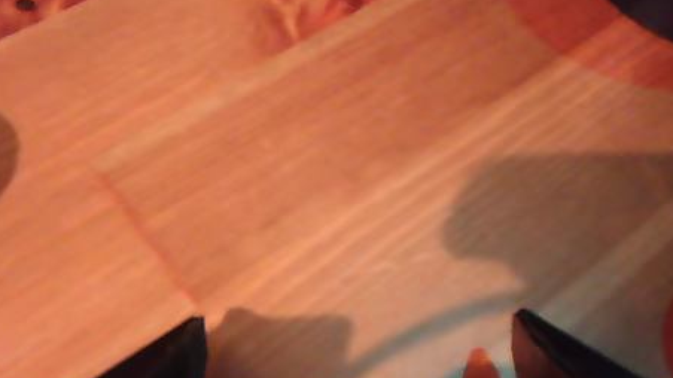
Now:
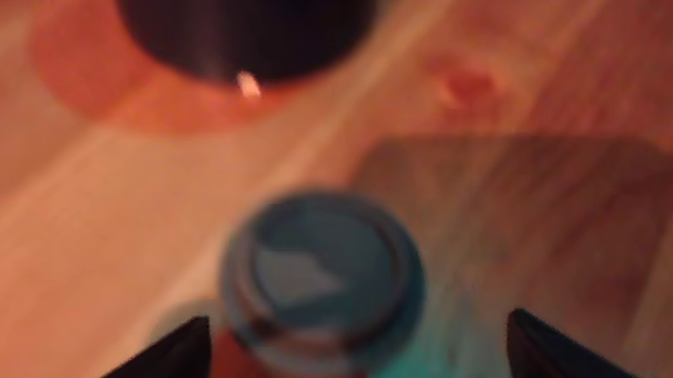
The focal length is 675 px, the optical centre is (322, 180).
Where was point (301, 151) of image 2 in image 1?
out of view
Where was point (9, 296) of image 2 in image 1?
[494, 196]
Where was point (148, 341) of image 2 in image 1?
[620, 271]
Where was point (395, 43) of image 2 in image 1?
out of view
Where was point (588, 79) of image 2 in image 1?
out of view
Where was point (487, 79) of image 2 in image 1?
out of view
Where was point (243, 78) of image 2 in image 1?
out of view
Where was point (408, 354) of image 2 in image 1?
out of view
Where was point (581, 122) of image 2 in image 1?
out of view
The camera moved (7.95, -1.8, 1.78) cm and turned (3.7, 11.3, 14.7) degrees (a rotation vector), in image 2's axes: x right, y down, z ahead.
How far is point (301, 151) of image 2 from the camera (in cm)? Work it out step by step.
Same point in image 1: out of view, so can't triangulate
Depth ≈ 18.2 cm
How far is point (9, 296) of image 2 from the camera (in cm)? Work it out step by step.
Same point in image 1: (494, 196)
Lens distortion: small
Without the rotation = (494, 196) rotated by (-3.7, -11.3, -14.7) degrees = (363, 212)
Parallax in x = 363 − 9 = 354 px
Pixels from centre = 363 − 322 = 41 px
Depth = (focal length × move right − pixels from centre × move ahead) / parallax = (675 × 7.95 − 41 × 1.78) / 354 = (5366.25 − 72.98) / 354 = 5293.27 / 354 = 15.0 cm
